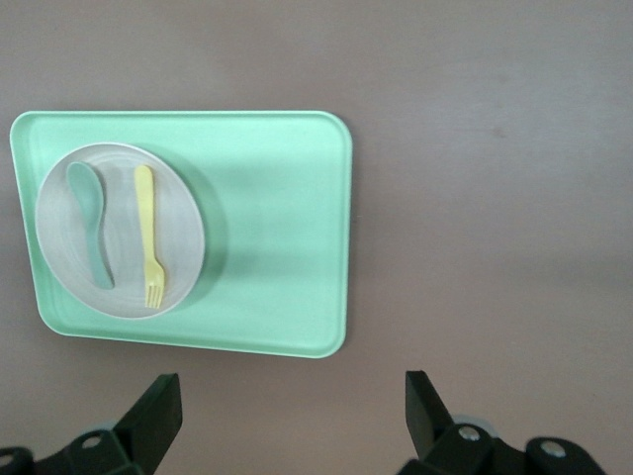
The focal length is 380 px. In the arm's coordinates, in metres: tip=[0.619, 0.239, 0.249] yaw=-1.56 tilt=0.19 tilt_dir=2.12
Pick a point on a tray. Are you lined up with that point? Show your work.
Tray: pixel (287, 248)
Spot straight below the gripper: (345, 246)
Error right in the picture ~ -0.063 m
Error up in the picture ~ -0.005 m
Picture right, in the arm's axes = (cos(yaw), sin(yaw)) = (cos(-1.56), sin(-1.56)) = (0.011, -1.000)
Picture up, in the arm's axes = (-sin(yaw), cos(yaw)) = (1.000, 0.011)
Move = error right * picture right + error up * picture up = -0.063 * (0.011, -1.000) + (-0.005) * (1.000, 0.011) = (-0.006, 0.063) m
Goal = tip + move = (0.619, 0.239) + (-0.006, 0.063) = (0.613, 0.302) m
Distance to move = sqrt((-0.006)**2 + 0.063**2) = 0.063 m
Lined up (within 0.02 m)? 0.063 >= 0.02, so no
